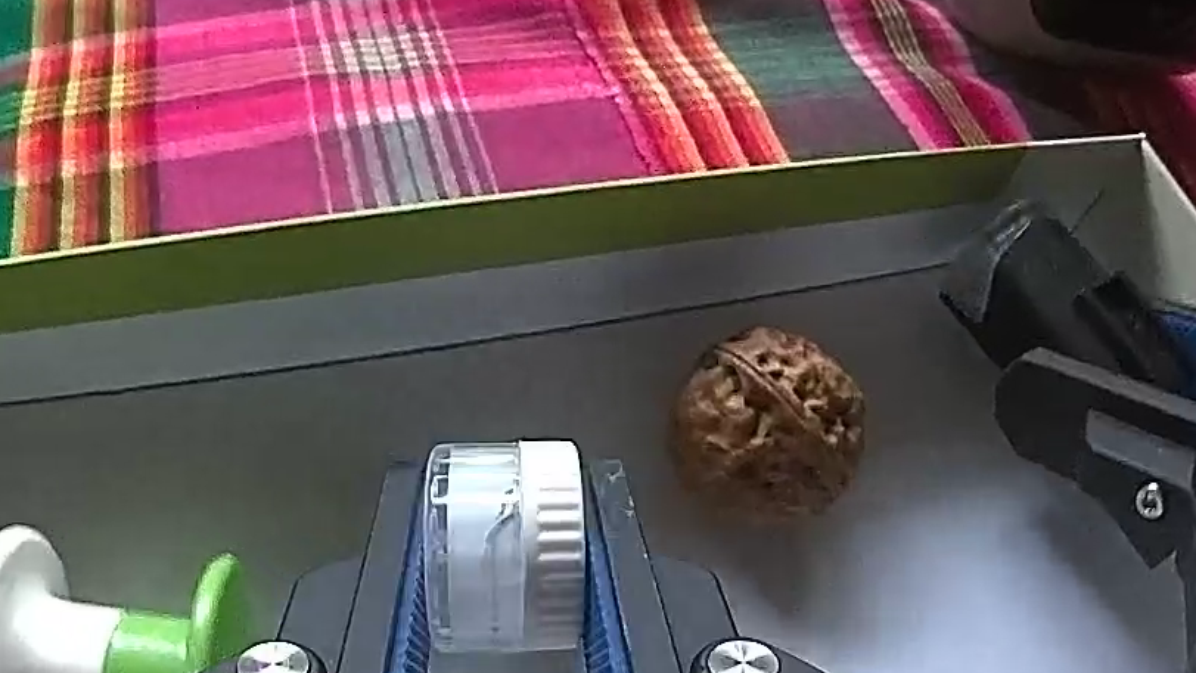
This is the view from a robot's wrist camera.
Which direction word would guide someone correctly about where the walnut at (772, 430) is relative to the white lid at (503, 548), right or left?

right

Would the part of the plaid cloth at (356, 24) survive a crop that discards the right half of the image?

yes

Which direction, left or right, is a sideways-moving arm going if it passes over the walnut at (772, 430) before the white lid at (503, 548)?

left

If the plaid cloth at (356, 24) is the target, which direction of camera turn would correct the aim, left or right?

left

